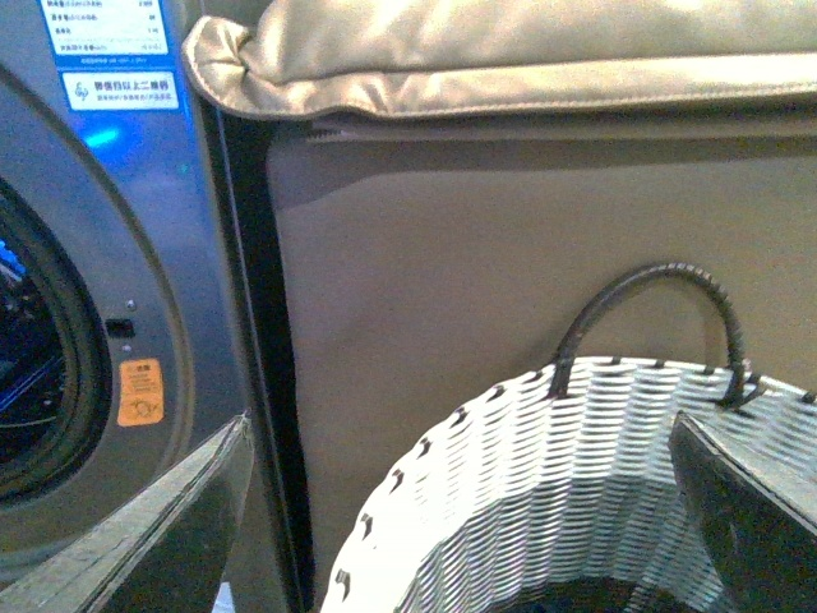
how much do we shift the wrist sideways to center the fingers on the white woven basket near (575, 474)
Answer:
Right 5.0 in
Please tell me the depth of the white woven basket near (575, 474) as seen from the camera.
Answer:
Approximately 16.4 in
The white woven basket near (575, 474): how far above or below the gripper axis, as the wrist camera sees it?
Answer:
Down 10.0 in
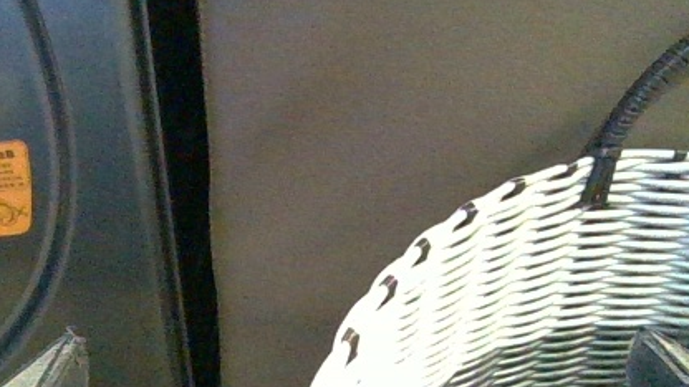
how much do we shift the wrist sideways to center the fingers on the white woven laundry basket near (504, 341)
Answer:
Right 4.4 in
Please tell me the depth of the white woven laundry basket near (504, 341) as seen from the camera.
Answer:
Approximately 14.5 in
